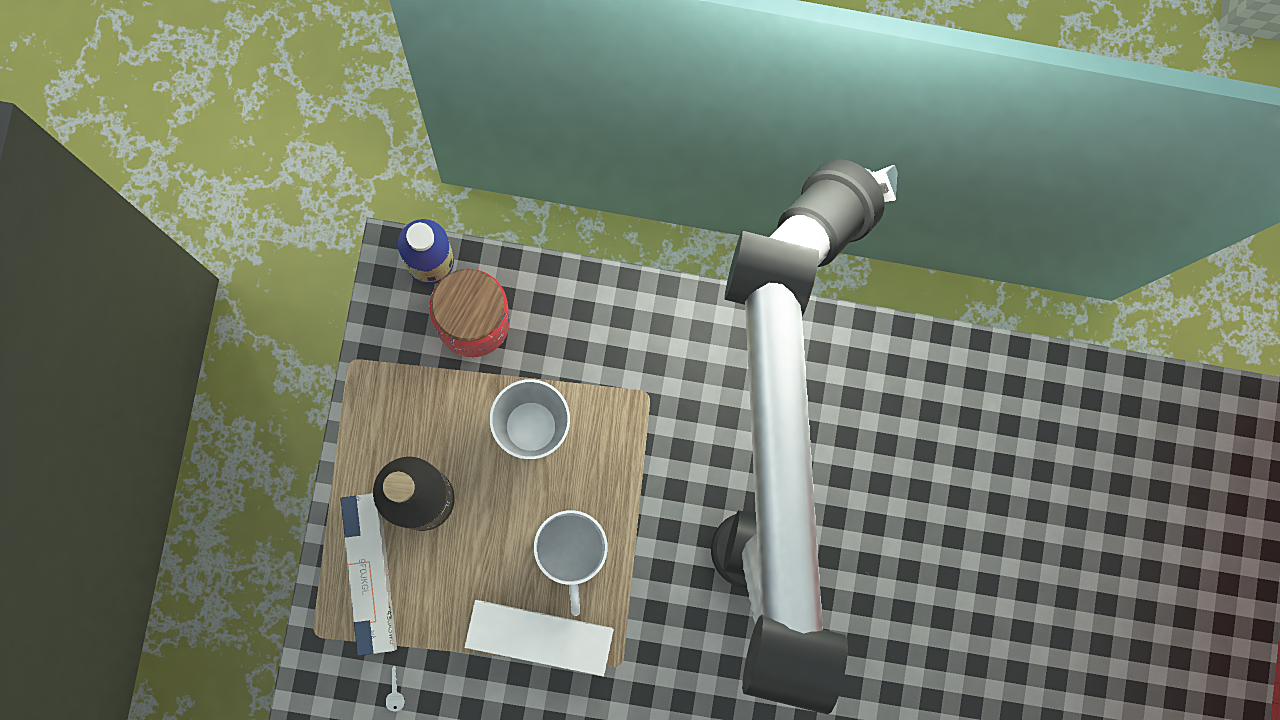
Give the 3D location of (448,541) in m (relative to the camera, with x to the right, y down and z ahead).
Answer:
(-0.228, 0.216, 1.830)

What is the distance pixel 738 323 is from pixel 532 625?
0.442 m

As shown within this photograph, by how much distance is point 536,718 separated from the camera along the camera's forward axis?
180.9 centimetres

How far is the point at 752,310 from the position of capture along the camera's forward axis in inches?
57.06

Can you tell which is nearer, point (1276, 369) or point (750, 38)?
point (750, 38)

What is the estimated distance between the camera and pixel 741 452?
6.117ft

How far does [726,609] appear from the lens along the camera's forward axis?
1839 millimetres

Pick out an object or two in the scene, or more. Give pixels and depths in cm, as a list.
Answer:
- cup [529, 419]: 185.0 cm
- key [395, 695]: 180.0 cm

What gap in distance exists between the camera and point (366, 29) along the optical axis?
2738mm

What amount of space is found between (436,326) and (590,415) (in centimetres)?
22.8

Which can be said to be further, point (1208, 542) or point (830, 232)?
point (1208, 542)

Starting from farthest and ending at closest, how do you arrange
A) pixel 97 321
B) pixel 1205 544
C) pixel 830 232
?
pixel 97 321 → pixel 1205 544 → pixel 830 232

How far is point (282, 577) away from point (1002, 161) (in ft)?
4.519

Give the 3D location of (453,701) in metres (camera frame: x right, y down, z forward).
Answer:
(-0.219, 0.402, 1.806)

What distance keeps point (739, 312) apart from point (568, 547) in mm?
354

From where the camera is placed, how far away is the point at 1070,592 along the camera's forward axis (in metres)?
1.865

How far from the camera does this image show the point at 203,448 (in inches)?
103.37

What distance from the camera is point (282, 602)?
8.529 feet
